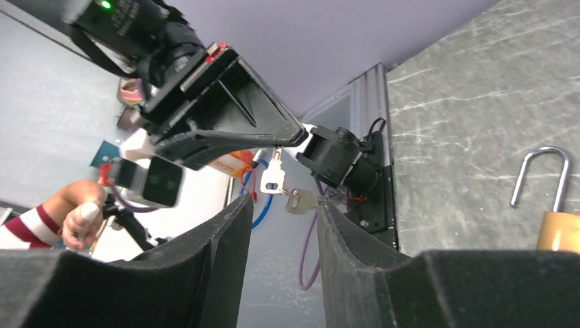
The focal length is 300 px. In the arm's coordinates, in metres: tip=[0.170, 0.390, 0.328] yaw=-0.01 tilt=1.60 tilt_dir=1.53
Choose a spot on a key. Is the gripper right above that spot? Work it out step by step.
Key: at (272, 175)
Spot straight below the gripper: (513, 318)
Gap right in the image ≈ -0.027 m
Gap up in the image ≈ 0.039 m
Image right, in the arm's axes = (cos(yaw), sin(yaw)) = (cos(-0.01), sin(-0.01)) = (1.000, -0.010)
Image up, in the arm's axes = (-sin(yaw), cos(yaw)) = (0.010, 1.000)
Move = gap right × image right + gap up × image up = -0.027 × (1.000, -0.010) + 0.039 × (0.010, 1.000) = (-0.027, 0.039) m
Target = tip + move = (0.170, 0.390) + (-0.027, 0.039) = (0.143, 0.429) m
Distance to move = √((-0.027)² + 0.039²) = 0.047 m
Lined up (within 0.02 m)? 0.047 ≥ 0.02, so no
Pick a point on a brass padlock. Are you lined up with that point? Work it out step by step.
Brass padlock: at (559, 238)
Spot straight below the gripper: (513, 318)
Gap right in the image ≈ 0.074 m
Gap up in the image ≈ 0.055 m
Image right, in the arm's axes = (cos(yaw), sin(yaw)) = (cos(-0.01), sin(-0.01)) = (1.000, -0.010)
Image up, in the arm's axes = (-sin(yaw), cos(yaw)) = (0.010, 1.000)
Move = gap right × image right + gap up × image up = 0.074 × (1.000, -0.010) + 0.055 × (0.010, 1.000) = (0.075, 0.054) m
Target = tip + move = (0.170, 0.390) + (0.075, 0.054) = (0.245, 0.444) m
Distance to move = √(0.075² + 0.054²) = 0.092 m
Lined up (within 0.02 m)? 0.092 ≥ 0.02, so no
